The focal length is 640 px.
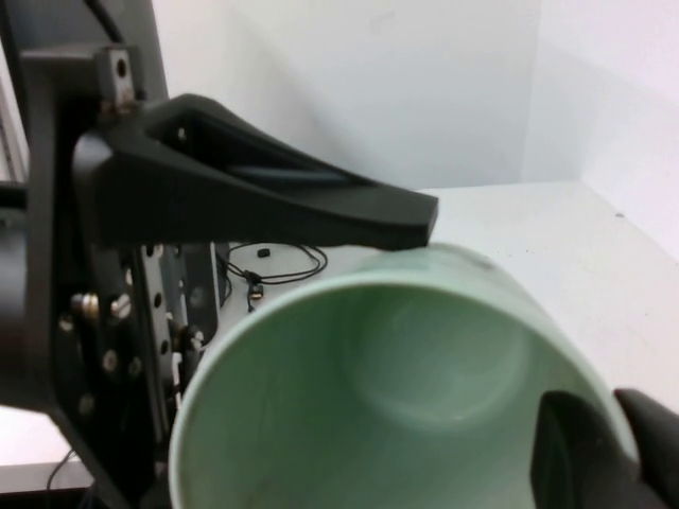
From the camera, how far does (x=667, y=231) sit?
67.2cm

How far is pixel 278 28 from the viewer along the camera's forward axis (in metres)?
0.818

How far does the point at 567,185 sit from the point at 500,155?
107 millimetres

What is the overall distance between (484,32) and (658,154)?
28.5 cm

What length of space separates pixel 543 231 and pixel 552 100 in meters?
0.221

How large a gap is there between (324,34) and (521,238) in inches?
14.10

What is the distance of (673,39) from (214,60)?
1.729 feet

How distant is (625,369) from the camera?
0.528m

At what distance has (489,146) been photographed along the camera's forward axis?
35.69 inches

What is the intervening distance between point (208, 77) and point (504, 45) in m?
0.388

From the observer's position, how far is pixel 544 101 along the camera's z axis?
2.883 ft

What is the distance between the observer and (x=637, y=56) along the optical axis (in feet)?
2.210

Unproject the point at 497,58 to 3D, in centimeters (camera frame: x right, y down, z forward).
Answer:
(21.8, -26.8, 84.7)

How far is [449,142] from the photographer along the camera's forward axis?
0.899 meters

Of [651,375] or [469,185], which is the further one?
[469,185]

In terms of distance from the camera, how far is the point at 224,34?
821 millimetres

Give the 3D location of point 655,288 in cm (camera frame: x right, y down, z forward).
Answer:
(31.4, 2.6, 62.6)

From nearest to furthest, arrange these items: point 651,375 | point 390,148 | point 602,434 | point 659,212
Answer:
point 602,434 < point 651,375 < point 659,212 < point 390,148

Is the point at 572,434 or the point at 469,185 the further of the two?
the point at 469,185

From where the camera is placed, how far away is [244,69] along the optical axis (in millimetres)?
838

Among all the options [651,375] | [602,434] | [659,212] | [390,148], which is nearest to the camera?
[602,434]

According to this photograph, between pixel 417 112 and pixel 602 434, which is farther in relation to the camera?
pixel 417 112

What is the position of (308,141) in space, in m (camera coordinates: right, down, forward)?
(-0.031, -0.168, 0.887)
